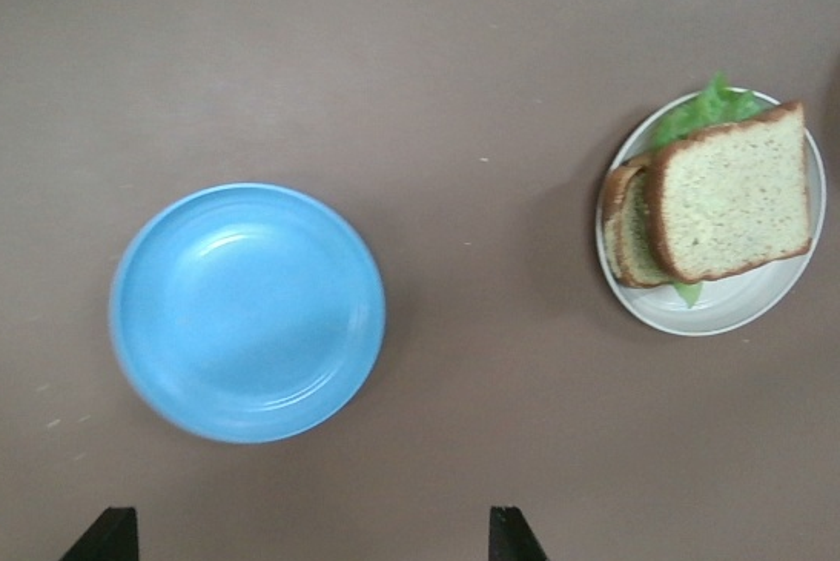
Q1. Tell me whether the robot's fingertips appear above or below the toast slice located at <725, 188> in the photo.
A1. below

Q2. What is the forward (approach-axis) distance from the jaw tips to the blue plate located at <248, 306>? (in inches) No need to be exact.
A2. around 12 in

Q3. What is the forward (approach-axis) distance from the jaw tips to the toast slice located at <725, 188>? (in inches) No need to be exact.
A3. around 11 in

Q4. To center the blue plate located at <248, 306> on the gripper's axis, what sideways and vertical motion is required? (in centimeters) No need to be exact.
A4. left by 7 cm, up by 3 cm

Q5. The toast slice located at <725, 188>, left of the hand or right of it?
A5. right

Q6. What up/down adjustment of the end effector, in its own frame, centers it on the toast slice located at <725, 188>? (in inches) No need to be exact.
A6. up by 5 in

